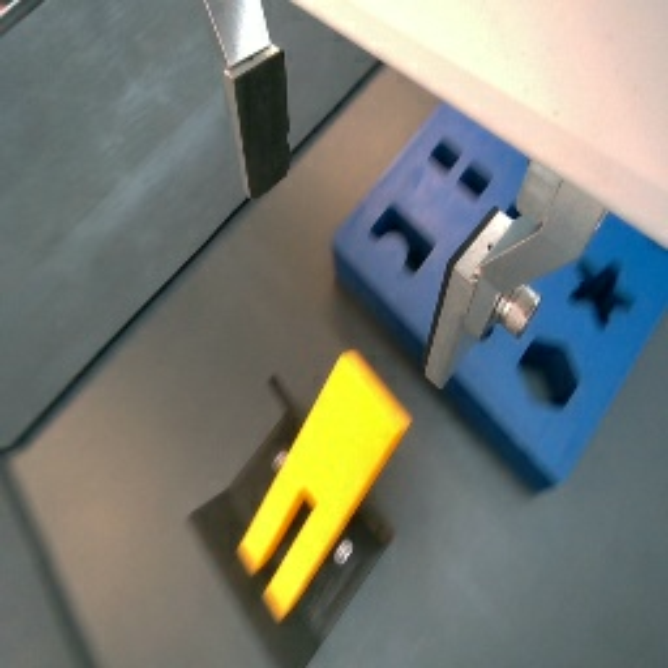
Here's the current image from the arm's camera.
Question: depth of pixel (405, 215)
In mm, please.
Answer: 357

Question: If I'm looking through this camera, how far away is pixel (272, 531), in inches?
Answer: 11.7

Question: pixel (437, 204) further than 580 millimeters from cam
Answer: No

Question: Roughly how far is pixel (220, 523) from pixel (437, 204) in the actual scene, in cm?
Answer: 27.1

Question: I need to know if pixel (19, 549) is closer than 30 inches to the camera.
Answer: Yes

